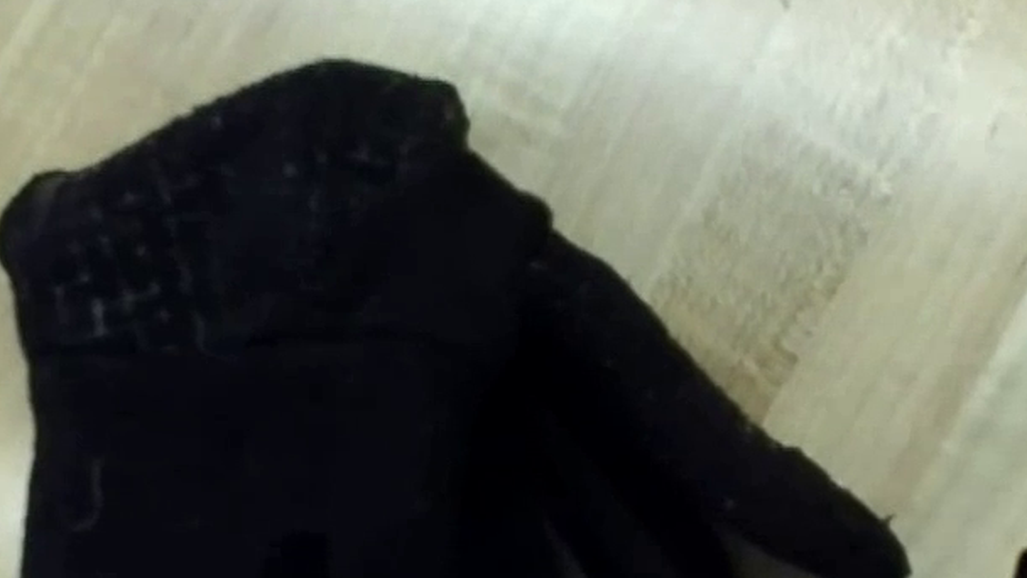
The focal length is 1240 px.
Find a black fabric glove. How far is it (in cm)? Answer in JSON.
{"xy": [343, 364], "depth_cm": 16.0}
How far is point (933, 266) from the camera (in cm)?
20.7
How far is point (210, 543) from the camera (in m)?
0.172
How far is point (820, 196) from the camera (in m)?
0.209
